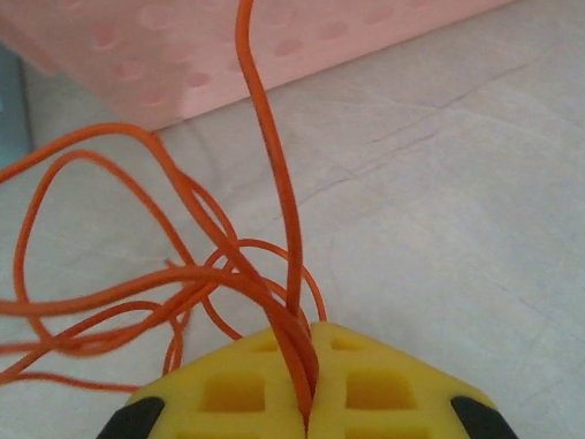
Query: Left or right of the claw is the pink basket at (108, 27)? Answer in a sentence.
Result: In the photo, the pink basket at (108, 27) is found to the left of the gripper.
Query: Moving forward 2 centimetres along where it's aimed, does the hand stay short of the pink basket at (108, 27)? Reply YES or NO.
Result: YES
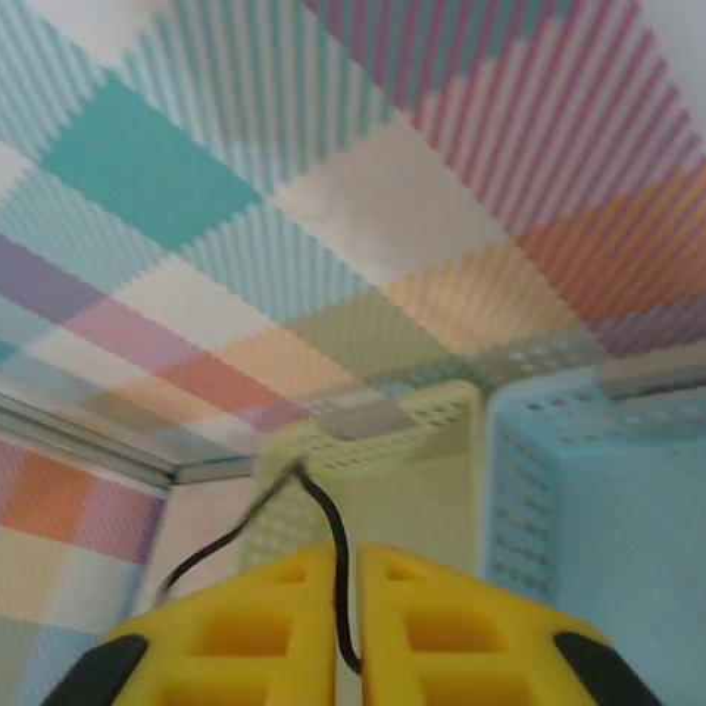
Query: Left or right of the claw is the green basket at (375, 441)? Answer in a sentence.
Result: In the photo, the green basket at (375, 441) is found to the right of the gripper.
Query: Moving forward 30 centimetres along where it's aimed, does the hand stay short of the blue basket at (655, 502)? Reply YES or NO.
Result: NO
